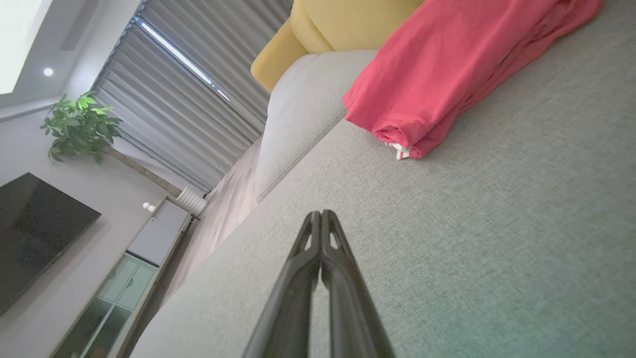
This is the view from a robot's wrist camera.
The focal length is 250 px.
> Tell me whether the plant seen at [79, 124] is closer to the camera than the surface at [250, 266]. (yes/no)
no
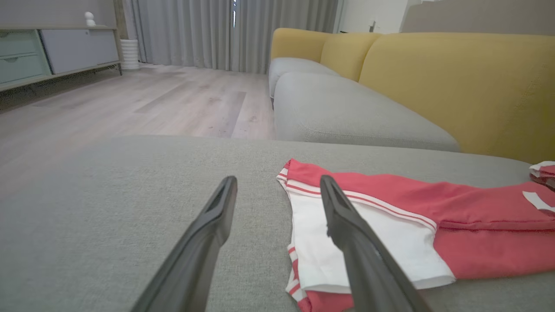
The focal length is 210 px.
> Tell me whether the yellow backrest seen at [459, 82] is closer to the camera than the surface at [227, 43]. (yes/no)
yes
